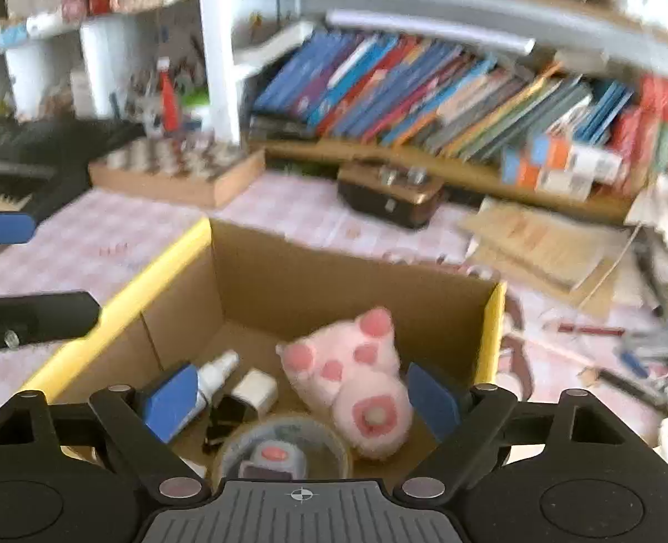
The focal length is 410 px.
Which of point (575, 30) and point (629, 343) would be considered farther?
point (575, 30)

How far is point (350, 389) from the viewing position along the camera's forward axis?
0.26 m

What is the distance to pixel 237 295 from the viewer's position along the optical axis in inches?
14.29

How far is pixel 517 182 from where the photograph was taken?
22.42 inches

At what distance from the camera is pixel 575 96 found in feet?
1.68

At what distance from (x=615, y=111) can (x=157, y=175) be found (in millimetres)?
708

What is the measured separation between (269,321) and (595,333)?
340mm

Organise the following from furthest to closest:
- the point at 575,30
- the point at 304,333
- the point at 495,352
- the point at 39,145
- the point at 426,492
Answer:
the point at 39,145
the point at 575,30
the point at 304,333
the point at 495,352
the point at 426,492

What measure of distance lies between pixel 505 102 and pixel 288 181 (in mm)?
364

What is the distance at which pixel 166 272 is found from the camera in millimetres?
288

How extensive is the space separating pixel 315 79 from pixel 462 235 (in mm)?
355

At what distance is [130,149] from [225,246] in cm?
48.2

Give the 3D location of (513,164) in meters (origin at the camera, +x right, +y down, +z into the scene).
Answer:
(0.270, -0.158, 0.566)

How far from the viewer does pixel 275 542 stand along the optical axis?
0.04 metres

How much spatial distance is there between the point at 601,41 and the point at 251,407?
73.5 cm

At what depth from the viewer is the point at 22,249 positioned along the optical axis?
0.49 metres

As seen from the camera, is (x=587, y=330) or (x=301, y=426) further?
(x=587, y=330)

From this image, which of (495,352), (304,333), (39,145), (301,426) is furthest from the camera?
(39,145)

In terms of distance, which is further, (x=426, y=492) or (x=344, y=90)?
(x=344, y=90)

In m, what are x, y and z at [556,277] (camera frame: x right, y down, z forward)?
(0.266, 0.007, 0.445)

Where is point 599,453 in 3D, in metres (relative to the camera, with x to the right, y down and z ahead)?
(0.049, 0.033, 0.059)

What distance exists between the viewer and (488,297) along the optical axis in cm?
27.1

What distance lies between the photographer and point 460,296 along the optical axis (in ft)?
0.92
